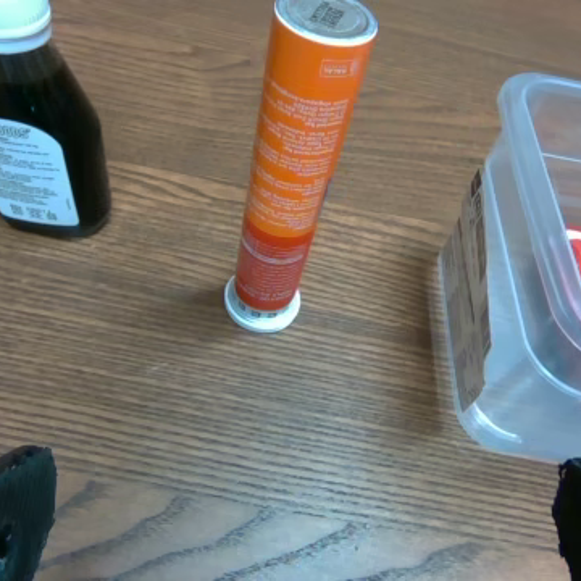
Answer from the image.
In image coordinates, the gripper lies on the following side of the dark bottle at column 28, row 118: right.
Which way the dark bottle at column 28, row 118 moves to reach the orange tube bottle at column 325, row 29, left or right in the image: right.
With respect to the white cap at column 2, row 25, the fingertips show up on the right side of the frame.
toward the dark bottle at column 28, row 118, the camera-relative depth direction for the orange tube bottle at column 325, row 29: farther
Vertical direction of the dark bottle at column 28, row 118 from the white cap at column 2, row 25 in the frame: down
